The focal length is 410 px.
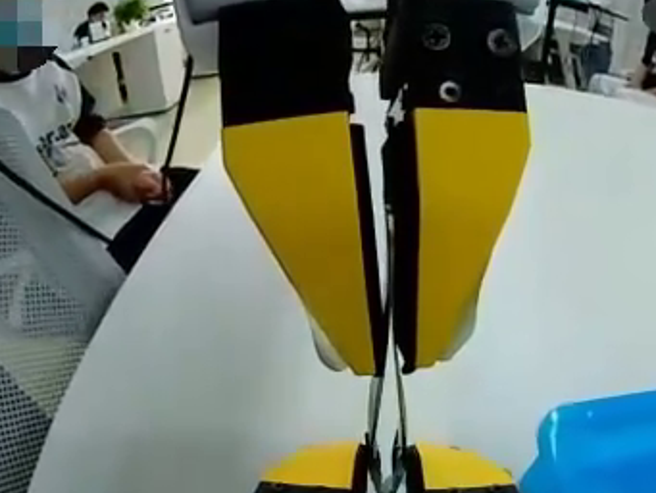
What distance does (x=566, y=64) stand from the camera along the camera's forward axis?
1.80m

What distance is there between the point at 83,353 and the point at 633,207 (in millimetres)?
455

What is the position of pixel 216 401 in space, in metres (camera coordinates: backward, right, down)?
(-0.185, -0.057, 0.075)

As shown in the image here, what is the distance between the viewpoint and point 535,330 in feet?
0.66

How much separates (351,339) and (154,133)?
1068 millimetres

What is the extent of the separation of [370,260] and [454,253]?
14mm

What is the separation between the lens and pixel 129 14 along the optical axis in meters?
2.85

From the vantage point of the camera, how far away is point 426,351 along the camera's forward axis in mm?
72

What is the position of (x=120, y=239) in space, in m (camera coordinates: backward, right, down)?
(-0.679, -0.384, -0.015)

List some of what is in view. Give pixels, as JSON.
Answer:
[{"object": "thin silver metal tweezers", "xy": [383, 418]}]

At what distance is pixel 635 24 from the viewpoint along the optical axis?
178.4 cm

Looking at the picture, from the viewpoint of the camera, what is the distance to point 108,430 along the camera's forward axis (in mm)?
172

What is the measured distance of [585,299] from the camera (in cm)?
21.3

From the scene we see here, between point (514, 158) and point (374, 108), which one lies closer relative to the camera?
point (514, 158)

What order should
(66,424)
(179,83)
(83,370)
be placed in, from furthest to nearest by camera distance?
(179,83) > (83,370) > (66,424)

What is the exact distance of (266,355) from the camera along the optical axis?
20.7 cm

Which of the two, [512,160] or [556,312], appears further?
[556,312]

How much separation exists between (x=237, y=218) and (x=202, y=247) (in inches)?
1.55
